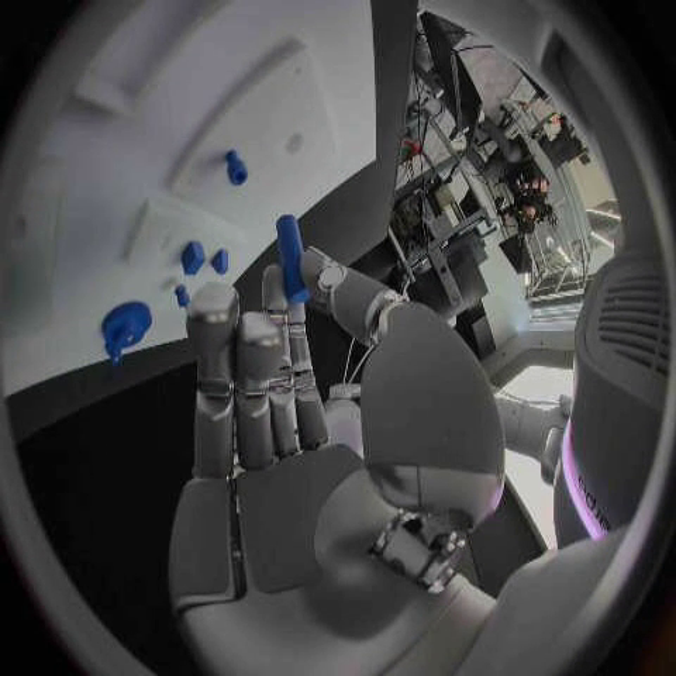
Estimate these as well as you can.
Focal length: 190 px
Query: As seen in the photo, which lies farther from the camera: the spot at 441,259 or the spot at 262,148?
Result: the spot at 441,259
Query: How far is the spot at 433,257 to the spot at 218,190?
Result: 48.8 inches
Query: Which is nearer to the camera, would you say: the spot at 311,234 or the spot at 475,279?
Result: the spot at 311,234
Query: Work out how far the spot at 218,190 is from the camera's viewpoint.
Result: 4.7 inches
